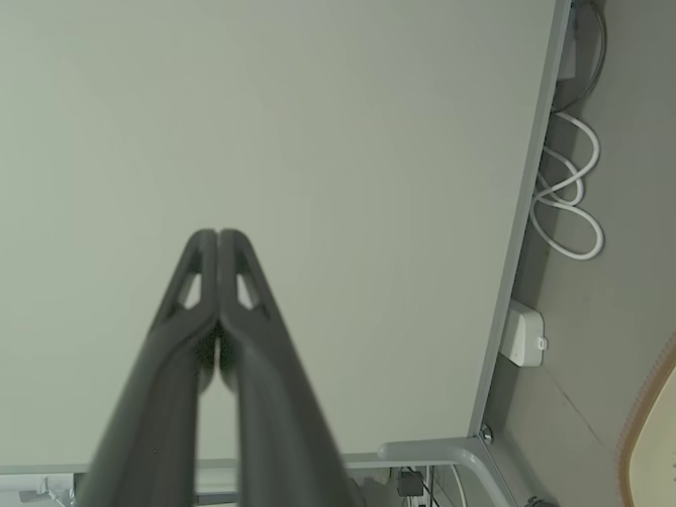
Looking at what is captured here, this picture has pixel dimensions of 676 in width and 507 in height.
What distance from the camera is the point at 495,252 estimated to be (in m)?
0.816

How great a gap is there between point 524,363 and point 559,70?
1.534 ft

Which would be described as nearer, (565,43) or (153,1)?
(153,1)

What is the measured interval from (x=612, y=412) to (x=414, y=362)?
273 mm

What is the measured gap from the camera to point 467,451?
0.994 metres

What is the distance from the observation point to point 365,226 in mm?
748

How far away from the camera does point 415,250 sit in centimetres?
78.5

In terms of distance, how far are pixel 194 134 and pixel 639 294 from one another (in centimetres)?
59.1

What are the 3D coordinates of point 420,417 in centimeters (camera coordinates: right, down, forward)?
(14.1, 29.3, 96.3)

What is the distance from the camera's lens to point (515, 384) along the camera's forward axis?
0.995m

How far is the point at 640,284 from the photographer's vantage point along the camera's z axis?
0.697 m

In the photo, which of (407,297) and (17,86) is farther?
(407,297)

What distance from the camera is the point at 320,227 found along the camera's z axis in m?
0.732

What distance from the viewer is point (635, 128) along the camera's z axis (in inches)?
26.56

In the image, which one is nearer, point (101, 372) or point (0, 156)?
point (0, 156)

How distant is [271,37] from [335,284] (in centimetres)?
37.5

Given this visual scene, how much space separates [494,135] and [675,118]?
191 millimetres

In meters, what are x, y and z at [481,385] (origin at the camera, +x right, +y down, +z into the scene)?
(0.240, 0.227, 0.950)

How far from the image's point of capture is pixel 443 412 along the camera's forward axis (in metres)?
0.967

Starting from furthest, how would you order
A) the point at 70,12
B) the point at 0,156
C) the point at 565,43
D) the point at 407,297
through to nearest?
the point at 407,297 → the point at 565,43 → the point at 0,156 → the point at 70,12

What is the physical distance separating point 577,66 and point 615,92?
0.252 ft

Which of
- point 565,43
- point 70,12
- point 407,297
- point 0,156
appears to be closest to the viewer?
point 70,12

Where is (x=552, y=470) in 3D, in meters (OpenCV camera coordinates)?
(0.338, 0.349, 0.910)
